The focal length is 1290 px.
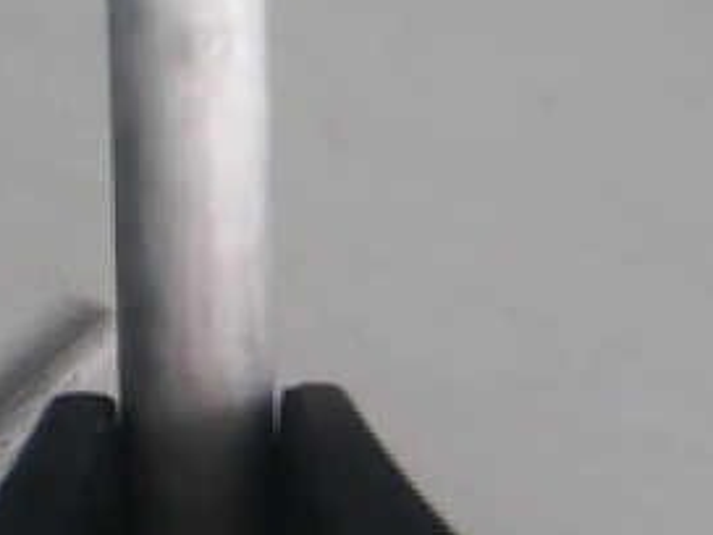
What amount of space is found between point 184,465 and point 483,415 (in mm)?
299

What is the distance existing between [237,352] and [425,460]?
29.9 cm

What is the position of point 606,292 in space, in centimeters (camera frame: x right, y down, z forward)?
(7.3, 0.7, 40.1)

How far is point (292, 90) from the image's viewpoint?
0.409 metres

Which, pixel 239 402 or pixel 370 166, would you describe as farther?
pixel 370 166

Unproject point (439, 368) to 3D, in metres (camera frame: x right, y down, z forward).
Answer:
(0.024, 0.030, 0.400)

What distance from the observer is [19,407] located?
1.306ft

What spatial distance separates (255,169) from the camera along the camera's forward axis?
0.339ft

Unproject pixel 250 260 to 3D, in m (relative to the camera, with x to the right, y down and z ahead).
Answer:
(-0.008, 0.000, 0.104)

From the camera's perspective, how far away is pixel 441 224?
0.404 meters

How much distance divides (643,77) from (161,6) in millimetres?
329

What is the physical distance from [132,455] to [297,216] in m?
0.300

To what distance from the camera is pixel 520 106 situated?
1.337ft

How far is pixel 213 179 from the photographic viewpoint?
0.101m

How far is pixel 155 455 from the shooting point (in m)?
0.105

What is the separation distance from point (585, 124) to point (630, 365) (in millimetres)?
73

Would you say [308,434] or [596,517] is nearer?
[308,434]

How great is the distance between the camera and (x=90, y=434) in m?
0.105

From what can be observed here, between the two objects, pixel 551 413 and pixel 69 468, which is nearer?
pixel 69 468

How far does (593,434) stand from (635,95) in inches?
4.02

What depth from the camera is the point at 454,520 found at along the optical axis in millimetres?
396
